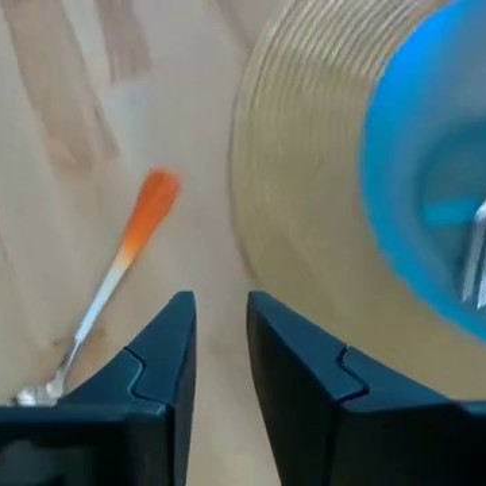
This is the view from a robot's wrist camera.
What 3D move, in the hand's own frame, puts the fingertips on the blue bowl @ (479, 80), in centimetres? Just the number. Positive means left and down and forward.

(-14.4, -5.5, +15.2)

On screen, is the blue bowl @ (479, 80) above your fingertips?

yes

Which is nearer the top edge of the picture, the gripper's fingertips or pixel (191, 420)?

the gripper's fingertips

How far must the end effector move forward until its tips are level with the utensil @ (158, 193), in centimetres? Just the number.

16.0

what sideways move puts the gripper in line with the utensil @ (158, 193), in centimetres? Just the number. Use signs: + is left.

+2.9

